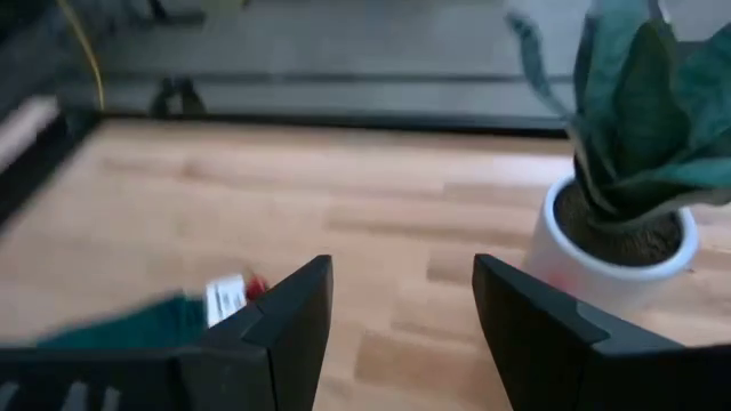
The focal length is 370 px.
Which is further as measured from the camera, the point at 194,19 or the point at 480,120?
the point at 194,19

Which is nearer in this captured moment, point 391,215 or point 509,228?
point 509,228

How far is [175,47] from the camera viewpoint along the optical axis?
2.570m

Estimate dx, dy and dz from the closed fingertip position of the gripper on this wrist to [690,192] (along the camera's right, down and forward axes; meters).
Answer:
(0.130, -0.024, 0.053)

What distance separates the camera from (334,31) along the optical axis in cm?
235.8

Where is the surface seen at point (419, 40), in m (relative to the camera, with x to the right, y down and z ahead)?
(0.271, -0.953, 2.138)

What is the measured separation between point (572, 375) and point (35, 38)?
436.3 cm

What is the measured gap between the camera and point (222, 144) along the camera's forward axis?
49.0 cm

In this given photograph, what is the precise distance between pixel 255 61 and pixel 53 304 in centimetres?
218.5

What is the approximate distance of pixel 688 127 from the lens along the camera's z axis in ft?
0.613

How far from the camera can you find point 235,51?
2.392 m

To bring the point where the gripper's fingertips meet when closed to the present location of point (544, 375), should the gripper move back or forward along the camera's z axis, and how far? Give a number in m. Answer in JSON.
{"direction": "back", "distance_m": 0.039}

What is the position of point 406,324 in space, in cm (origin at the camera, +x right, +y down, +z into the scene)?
(2.8, 10.0, 30.9)

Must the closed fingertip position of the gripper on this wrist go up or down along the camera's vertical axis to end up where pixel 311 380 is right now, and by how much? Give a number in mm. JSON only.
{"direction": "down", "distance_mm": 21}

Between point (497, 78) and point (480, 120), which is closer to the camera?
point (480, 120)

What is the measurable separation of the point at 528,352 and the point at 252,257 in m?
0.336

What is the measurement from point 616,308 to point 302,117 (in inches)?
15.29

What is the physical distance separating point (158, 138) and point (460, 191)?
16.69 inches

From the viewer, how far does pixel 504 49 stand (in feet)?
6.417

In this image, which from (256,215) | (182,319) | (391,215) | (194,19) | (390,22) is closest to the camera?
(182,319)

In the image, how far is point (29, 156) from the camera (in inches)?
20.35

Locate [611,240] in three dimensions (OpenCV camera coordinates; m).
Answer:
(0.162, 0.024, 0.250)

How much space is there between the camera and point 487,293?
0.307 feet

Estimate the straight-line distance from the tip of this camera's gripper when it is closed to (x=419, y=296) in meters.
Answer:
0.224

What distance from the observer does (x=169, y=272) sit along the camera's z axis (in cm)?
37.8

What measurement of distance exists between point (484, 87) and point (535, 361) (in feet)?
6.192

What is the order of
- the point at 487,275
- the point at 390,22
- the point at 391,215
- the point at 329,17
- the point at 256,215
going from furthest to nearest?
the point at 329,17 > the point at 390,22 > the point at 256,215 > the point at 391,215 > the point at 487,275
